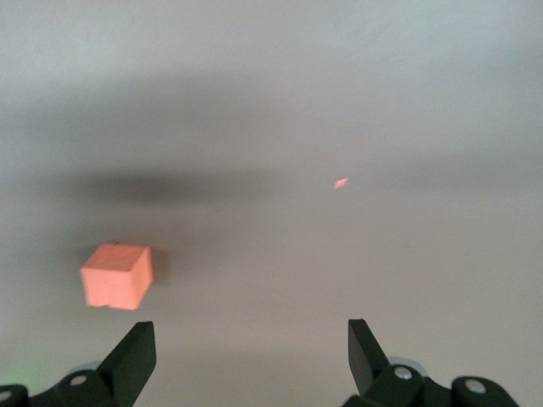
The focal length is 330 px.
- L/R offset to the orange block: Left: 18cm.
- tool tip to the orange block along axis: 24cm.
